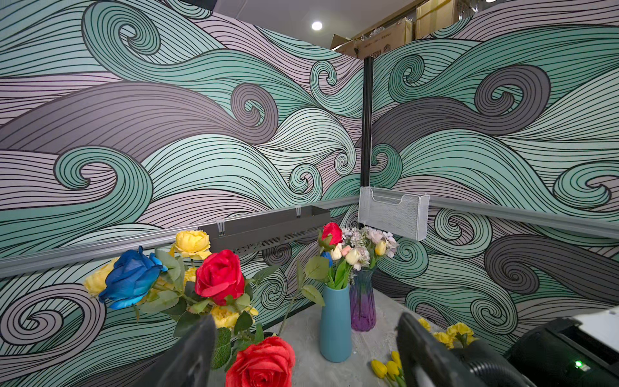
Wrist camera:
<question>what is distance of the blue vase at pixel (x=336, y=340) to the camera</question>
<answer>Around 628 mm.</answer>
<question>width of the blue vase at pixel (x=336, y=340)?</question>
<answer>That'd be about 88 mm.</answer>
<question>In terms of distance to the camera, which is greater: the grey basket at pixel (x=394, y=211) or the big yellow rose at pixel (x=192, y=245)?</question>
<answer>The grey basket is farther.</answer>
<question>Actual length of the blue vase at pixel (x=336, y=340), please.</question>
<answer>Estimated 210 mm.</answer>
